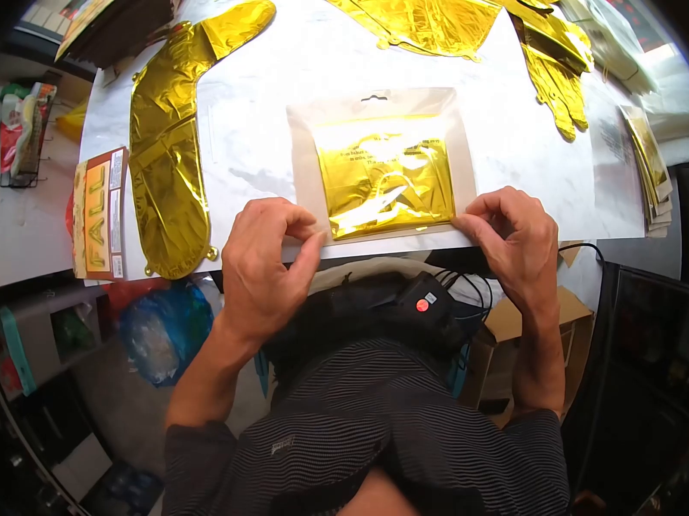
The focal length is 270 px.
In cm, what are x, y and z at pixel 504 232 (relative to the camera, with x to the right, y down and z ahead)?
(16.8, -2.9, 24.2)

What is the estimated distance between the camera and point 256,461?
0.652 ft

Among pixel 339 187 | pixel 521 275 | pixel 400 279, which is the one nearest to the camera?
pixel 521 275

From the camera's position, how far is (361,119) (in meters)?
0.250

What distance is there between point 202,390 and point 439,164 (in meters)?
0.351

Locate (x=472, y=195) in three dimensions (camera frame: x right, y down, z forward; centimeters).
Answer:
(14.0, -7.0, 26.0)

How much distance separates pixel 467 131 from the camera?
9.84 inches

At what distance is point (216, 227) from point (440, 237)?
0.246 m

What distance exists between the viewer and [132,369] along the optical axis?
69.2 centimetres

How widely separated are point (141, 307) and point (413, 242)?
912 mm

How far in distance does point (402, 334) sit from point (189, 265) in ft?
1.090

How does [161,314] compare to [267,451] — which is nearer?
[267,451]

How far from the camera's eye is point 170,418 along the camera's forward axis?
251 millimetres

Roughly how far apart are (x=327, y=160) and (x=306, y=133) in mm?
40

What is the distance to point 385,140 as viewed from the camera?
249 millimetres

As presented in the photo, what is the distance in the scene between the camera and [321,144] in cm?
25.7

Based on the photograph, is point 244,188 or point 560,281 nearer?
point 244,188

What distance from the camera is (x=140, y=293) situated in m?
0.693

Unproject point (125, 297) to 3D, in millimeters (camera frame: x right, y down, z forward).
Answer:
(-749, 123, 673)

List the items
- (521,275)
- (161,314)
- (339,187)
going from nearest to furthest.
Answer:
(521,275) < (339,187) < (161,314)

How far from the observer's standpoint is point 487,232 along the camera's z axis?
23.1 centimetres

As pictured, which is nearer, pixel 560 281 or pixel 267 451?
pixel 267 451

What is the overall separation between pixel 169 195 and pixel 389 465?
0.373 meters
